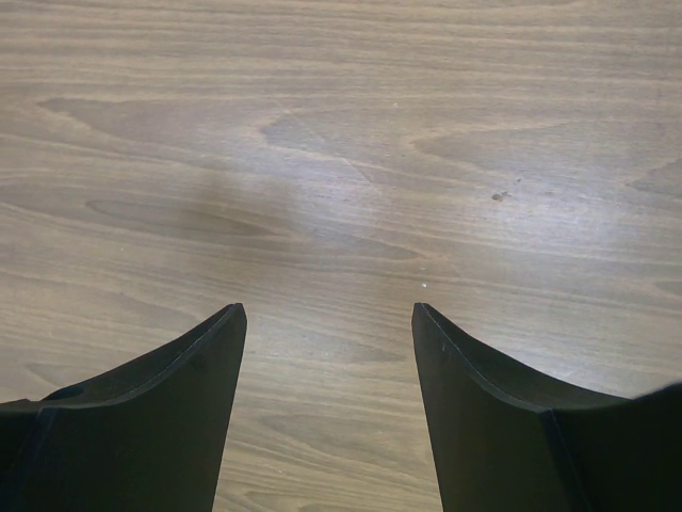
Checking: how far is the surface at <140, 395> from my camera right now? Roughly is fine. about 3 inches
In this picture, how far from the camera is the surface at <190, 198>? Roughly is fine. about 12 inches
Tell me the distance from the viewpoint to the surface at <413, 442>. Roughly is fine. about 12 inches
